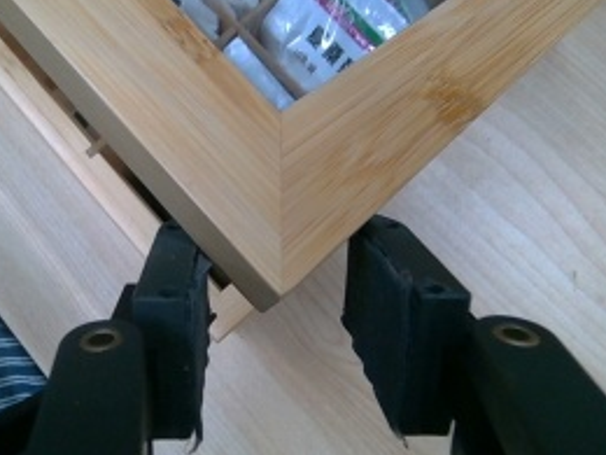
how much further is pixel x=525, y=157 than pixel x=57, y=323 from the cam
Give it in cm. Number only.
3.5

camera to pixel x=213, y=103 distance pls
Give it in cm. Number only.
9.0

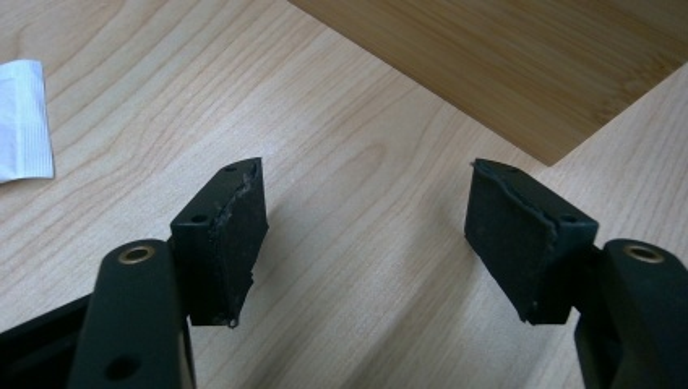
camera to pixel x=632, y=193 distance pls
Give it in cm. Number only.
11.6

